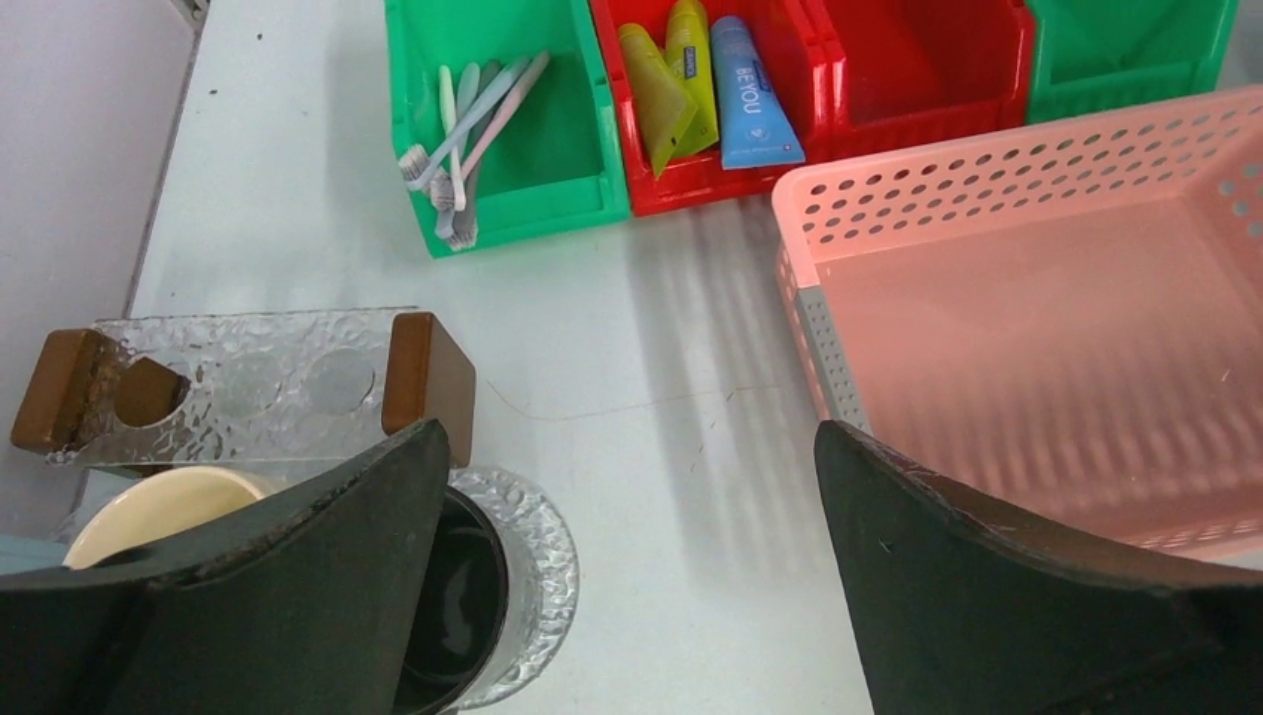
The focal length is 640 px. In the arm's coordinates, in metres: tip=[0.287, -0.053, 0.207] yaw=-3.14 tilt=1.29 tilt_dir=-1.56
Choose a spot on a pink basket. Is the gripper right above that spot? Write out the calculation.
Pink basket: pixel (1023, 264)
Spot straight below the gripper: (654, 553)
Error right in the image ≈ 0.224 m
Error up in the image ≈ 0.163 m
Image right, in the arm's axes = (cos(yaw), sin(yaw)) = (cos(-3.14), sin(-3.14)) = (-1.000, -0.002)
Image up, in the arm's axes = (-sin(yaw), cos(yaw)) = (0.002, -1.000)
Move = error right * image right + error up * image up = 0.224 * (-1.000, -0.002) + 0.163 * (0.002, -1.000) = (-0.224, -0.163) m
Goal = tip + move = (0.287, -0.053) + (-0.224, -0.163) = (0.063, -0.216) m
Length of the move = sqrt((-0.224)^2 + (-0.163)^2) = 0.277 m
Lined up (within 0.02 m)? 0.277 >= 0.02, so no
